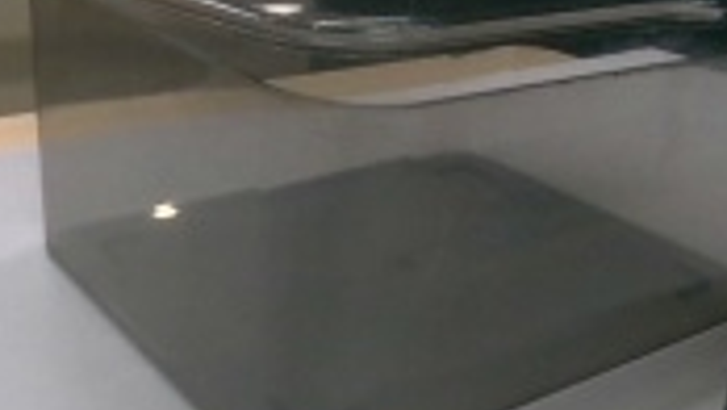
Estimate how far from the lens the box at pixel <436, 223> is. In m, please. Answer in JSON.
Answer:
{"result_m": 0.208}
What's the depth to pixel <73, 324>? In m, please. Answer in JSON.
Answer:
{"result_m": 0.272}
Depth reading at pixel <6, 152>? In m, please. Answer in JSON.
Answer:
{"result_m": 0.385}
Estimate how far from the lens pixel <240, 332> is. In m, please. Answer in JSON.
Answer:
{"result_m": 0.218}
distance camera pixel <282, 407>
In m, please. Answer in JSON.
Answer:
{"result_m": 0.215}
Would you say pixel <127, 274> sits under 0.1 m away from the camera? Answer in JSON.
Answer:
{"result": false}
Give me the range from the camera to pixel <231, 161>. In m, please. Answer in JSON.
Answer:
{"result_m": 0.207}
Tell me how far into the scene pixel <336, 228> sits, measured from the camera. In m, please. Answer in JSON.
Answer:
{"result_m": 0.195}
